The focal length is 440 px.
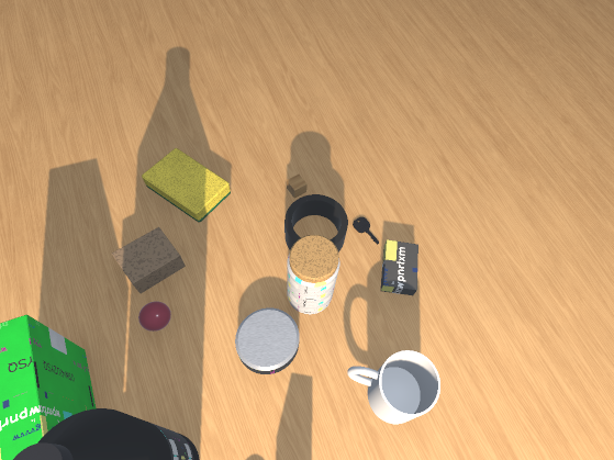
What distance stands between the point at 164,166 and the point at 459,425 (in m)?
0.594

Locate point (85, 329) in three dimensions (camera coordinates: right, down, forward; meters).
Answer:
(-0.295, 0.135, 0.650)

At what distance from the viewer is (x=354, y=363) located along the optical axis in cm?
63.2

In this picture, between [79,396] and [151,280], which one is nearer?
[79,396]

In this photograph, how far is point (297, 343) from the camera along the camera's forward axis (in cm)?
61.2

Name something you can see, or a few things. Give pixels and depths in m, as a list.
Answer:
- can [267,340]: 0.611 m
- sponge [187,184]: 0.730 m
- jar [312,273]: 0.549 m
- mug [400,386]: 0.614 m

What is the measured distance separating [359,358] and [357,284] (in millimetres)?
112

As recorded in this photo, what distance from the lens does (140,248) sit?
0.665 metres

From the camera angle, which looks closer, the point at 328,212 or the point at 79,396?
the point at 79,396

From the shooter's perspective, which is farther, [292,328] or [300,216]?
[300,216]

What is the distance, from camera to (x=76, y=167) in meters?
0.774

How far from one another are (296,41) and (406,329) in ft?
2.139

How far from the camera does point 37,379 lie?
1.564 feet

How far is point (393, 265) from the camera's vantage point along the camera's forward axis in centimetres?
67.8

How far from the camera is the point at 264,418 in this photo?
1.963ft

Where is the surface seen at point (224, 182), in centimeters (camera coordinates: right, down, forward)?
(-12.9, -7.6, 73.4)

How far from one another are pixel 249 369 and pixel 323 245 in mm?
200

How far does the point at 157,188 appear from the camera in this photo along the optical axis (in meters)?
0.729
